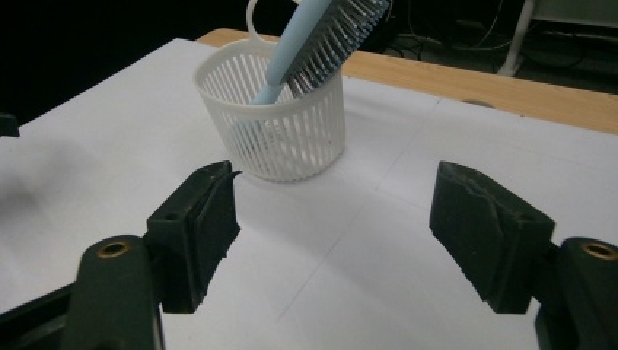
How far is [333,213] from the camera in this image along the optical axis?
10.52 inches

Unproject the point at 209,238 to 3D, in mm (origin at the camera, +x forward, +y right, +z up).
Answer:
(82, -25, -16)

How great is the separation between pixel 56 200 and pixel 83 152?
0.08 metres

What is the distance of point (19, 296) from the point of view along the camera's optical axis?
261mm

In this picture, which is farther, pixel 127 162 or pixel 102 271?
pixel 127 162

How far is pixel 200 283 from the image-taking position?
0.08 m

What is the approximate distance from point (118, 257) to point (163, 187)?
11.05 inches

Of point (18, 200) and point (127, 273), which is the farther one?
point (18, 200)

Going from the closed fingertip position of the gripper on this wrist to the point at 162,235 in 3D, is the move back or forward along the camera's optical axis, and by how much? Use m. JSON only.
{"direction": "back", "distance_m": 0.042}

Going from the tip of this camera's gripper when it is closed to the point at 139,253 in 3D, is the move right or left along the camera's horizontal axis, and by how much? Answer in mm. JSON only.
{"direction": "left", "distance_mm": 44}

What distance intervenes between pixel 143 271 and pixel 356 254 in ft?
0.64

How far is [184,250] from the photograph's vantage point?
71 mm

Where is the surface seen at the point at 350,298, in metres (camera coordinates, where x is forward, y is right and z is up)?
(0.216, 0.029, -0.084)

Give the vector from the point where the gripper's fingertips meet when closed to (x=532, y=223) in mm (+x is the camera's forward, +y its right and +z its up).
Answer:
(-44, 40, -2)

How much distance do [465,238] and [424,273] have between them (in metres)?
0.15

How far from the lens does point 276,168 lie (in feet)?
0.92

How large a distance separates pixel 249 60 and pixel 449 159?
0.22 m

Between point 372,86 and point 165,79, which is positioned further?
point 165,79

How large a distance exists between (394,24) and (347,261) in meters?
1.94

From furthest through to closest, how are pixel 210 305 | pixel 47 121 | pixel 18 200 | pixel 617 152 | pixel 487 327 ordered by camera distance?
1. pixel 47 121
2. pixel 18 200
3. pixel 617 152
4. pixel 210 305
5. pixel 487 327

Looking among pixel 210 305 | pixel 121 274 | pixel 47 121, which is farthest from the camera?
pixel 47 121

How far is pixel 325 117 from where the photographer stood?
0.840ft

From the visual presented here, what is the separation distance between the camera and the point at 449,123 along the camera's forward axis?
32.0 centimetres

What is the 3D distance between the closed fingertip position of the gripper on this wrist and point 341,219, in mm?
153

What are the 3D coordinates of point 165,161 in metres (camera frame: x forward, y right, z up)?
(0.354, -0.159, 0.017)

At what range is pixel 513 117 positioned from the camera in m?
0.31

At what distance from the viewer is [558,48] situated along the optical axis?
5.055ft
